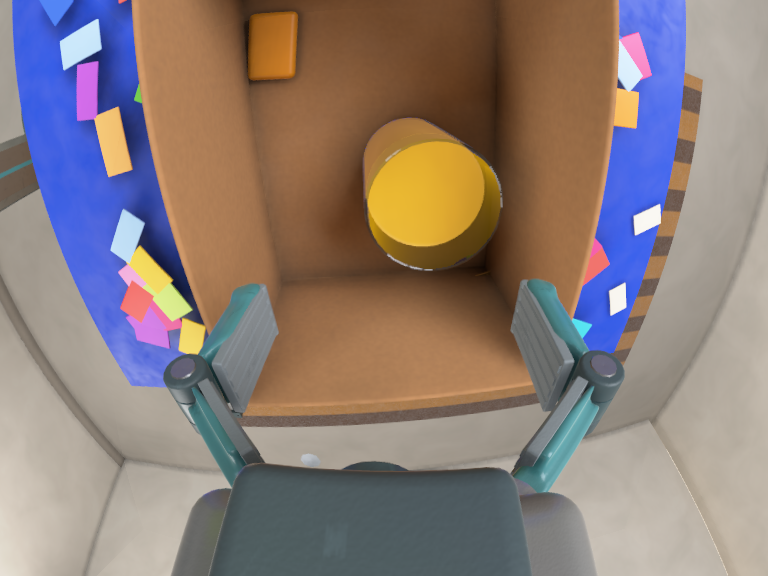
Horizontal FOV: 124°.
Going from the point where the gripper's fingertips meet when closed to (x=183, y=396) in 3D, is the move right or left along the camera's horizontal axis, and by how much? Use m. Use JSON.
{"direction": "left", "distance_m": 0.061}

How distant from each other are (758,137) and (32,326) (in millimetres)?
3889

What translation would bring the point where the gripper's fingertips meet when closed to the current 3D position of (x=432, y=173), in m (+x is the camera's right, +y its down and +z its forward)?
(0.031, -0.088, 0.105)

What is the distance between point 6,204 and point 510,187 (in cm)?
81.2

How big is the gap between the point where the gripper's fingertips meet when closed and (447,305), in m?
0.208

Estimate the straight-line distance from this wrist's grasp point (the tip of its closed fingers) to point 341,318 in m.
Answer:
0.196

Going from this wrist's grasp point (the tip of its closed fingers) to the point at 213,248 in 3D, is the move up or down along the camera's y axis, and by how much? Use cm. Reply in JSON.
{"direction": "up", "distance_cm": 3.3}

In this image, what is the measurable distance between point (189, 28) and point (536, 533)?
266 mm

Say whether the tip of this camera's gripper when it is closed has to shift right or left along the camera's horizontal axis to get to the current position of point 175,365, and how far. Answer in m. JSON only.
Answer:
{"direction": "left", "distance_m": 0.066}

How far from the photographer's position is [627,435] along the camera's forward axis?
1.978m

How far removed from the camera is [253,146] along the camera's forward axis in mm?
295

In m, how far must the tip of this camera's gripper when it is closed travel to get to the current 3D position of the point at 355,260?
0.250

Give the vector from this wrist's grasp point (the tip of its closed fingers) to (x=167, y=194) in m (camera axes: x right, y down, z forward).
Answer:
(-0.115, -0.055, 0.019)

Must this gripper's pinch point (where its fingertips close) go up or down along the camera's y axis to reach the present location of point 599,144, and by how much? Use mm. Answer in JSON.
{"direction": "up", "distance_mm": 86}

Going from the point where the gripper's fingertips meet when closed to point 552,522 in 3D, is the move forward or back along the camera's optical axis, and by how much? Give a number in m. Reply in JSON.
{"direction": "back", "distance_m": 0.093}

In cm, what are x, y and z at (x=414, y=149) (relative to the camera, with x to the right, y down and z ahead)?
(2.1, -9.5, 23.1)

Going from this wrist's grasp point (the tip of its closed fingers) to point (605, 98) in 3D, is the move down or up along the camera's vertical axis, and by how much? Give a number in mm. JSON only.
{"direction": "up", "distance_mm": 107}

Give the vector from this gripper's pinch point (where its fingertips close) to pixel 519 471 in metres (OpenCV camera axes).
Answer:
(0.028, 0.036, -0.065)

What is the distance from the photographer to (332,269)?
385 mm

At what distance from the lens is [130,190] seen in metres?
0.318
